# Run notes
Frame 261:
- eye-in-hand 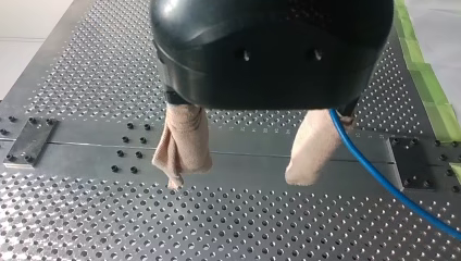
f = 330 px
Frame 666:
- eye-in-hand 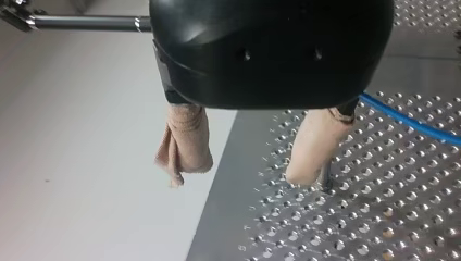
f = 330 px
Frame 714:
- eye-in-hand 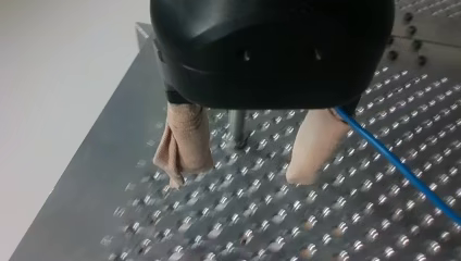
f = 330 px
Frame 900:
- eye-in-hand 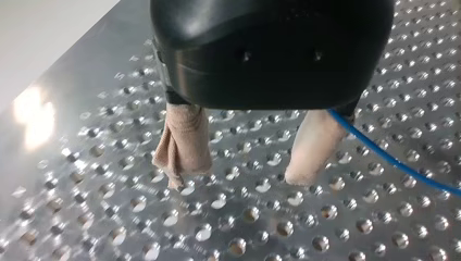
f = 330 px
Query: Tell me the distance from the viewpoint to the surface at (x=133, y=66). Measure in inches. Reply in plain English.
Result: The surface at (x=133, y=66) lies at roughly 9.6in from the camera.
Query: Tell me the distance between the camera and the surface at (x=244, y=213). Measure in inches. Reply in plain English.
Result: From where the picture was taken, the surface at (x=244, y=213) is about 7.3in away.
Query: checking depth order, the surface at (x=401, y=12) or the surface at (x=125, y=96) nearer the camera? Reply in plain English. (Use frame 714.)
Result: Between the surface at (x=401, y=12) and the surface at (x=125, y=96), the one that comes first in depth is the surface at (x=125, y=96).
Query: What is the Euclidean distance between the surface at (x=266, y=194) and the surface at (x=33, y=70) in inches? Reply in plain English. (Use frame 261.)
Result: The vector from the surface at (x=266, y=194) to the surface at (x=33, y=70) has a length of 21.1in.
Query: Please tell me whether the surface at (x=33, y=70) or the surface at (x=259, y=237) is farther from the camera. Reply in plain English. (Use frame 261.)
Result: Seen from the camera, of the surface at (x=33, y=70) and the surface at (x=259, y=237) the further one is the surface at (x=33, y=70).
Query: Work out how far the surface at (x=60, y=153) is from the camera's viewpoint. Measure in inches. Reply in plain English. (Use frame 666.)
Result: The distance between the camera and the surface at (x=60, y=153) comes out to 56.2in.
